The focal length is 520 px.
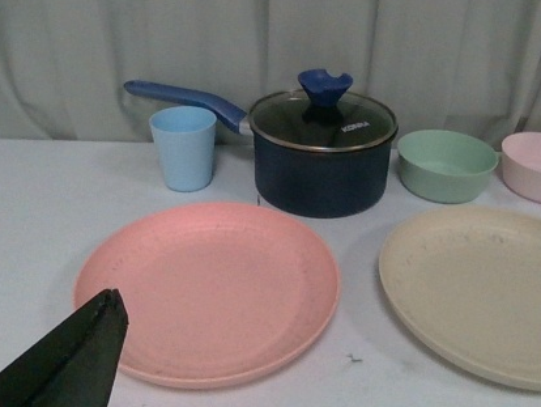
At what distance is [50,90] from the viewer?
0.673m

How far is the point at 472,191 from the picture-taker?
59.5 centimetres

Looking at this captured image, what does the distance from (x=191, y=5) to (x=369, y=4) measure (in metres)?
0.204

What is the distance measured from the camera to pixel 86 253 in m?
0.532

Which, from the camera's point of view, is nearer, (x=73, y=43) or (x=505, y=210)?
(x=505, y=210)

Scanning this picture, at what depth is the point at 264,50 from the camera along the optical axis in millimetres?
630

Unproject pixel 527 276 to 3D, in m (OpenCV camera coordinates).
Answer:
(0.242, 0.069, 0.487)

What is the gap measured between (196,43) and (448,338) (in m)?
0.427

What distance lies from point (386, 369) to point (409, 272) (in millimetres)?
108

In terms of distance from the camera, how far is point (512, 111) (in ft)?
2.193

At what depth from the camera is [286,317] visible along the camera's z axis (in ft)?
1.483

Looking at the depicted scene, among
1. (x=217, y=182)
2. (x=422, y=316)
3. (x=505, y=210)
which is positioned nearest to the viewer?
(x=422, y=316)

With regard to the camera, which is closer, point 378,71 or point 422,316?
point 422,316

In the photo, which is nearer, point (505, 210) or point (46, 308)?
point (46, 308)

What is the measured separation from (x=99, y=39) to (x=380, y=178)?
368 mm

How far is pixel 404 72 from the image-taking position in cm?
63.5

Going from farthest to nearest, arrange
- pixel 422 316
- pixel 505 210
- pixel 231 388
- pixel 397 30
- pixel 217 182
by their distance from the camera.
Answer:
pixel 217 182 > pixel 397 30 > pixel 505 210 > pixel 422 316 > pixel 231 388

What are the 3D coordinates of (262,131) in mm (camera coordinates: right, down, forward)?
(-9, -77, 559)

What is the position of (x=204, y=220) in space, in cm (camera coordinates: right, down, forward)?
(-6.9, 1.8, 54.9)

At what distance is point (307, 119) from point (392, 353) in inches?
10.56

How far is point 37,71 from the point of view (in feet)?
2.147

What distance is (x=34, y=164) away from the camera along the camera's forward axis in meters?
0.680

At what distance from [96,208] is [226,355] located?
0.267m
